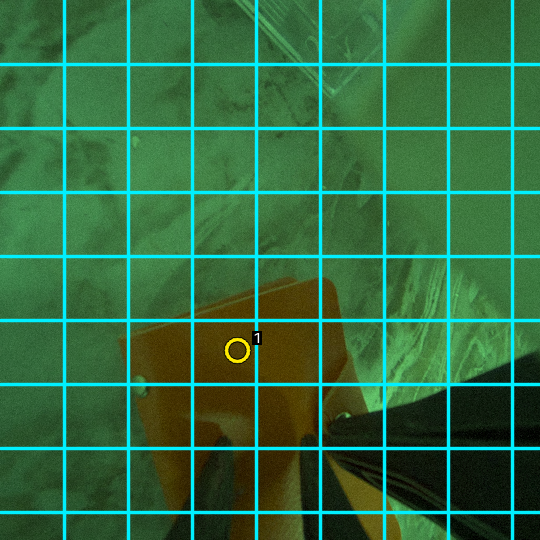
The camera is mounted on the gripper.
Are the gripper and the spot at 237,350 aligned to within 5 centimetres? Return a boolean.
True
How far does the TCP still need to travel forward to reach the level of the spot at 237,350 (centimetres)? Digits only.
1.7
